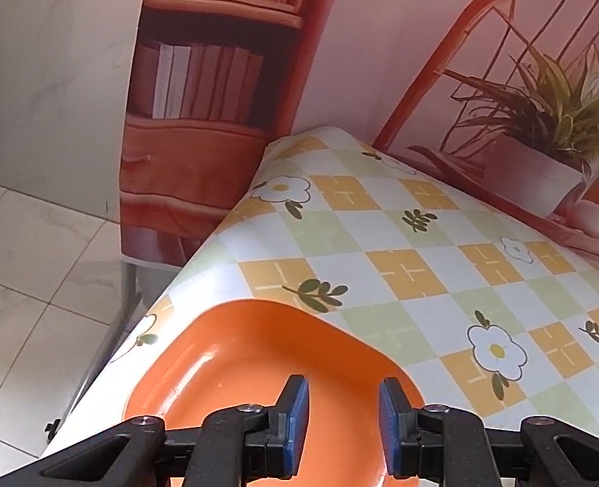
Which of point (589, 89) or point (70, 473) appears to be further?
point (589, 89)

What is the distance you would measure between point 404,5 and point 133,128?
36.8cm

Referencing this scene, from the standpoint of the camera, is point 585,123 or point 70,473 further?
point 585,123

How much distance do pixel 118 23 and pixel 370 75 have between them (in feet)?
1.752

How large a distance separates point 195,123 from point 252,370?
414 millimetres

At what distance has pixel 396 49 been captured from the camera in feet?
1.693

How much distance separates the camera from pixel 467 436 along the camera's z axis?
0.279 feet

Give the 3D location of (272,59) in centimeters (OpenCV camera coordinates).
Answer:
(-3.5, -22.3, 55.0)

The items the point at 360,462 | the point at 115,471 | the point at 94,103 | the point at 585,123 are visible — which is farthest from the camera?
the point at 94,103

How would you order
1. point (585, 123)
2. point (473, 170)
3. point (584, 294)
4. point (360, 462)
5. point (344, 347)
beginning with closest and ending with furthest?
point (360, 462) → point (344, 347) → point (584, 294) → point (585, 123) → point (473, 170)

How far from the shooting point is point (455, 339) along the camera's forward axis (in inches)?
13.72

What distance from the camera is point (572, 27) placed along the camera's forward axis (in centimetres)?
44.1

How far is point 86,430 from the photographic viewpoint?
0.224 meters

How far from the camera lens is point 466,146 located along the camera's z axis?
0.589 m

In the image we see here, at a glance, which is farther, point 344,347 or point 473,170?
point 473,170

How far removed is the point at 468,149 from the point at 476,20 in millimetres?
181

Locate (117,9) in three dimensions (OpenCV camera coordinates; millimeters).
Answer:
(-345, -437, 771)

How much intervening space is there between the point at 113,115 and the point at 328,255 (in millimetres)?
721

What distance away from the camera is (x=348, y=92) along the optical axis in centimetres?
56.9

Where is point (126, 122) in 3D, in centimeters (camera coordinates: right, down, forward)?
(-22.8, -16.0, 58.8)

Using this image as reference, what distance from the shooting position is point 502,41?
0.478 meters

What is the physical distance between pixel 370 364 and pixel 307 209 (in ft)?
0.607

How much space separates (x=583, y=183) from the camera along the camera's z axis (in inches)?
22.64
